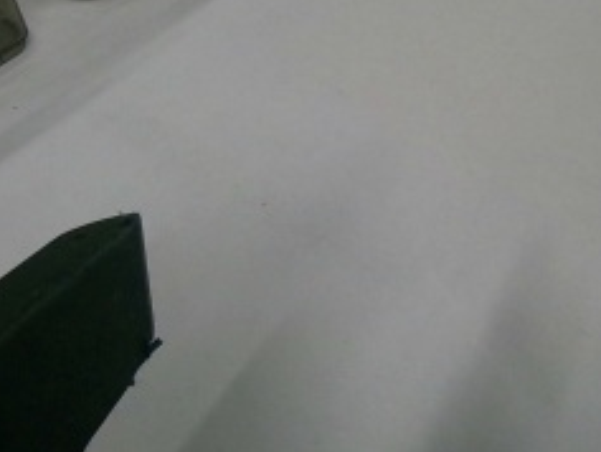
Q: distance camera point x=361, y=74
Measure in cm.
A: 18.4 centimetres
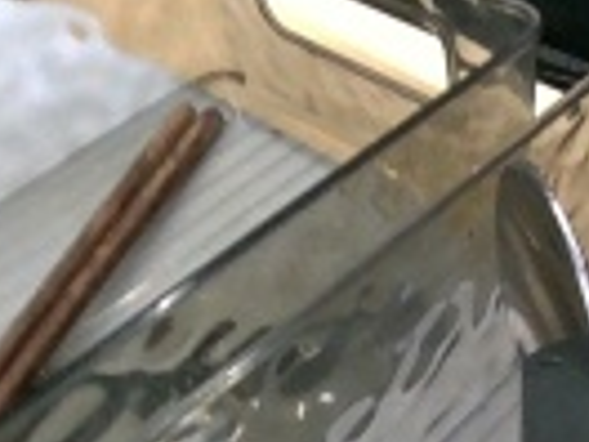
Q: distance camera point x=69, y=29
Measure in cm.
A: 33.6 centimetres
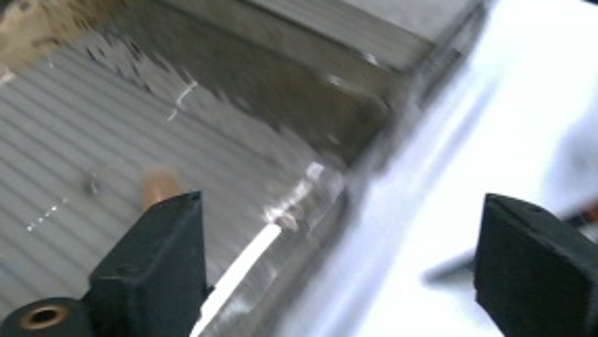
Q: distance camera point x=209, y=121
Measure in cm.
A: 28.1 centimetres
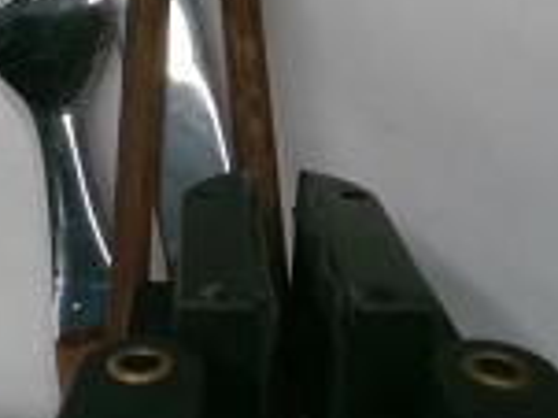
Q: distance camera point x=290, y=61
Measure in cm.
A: 13.9 centimetres
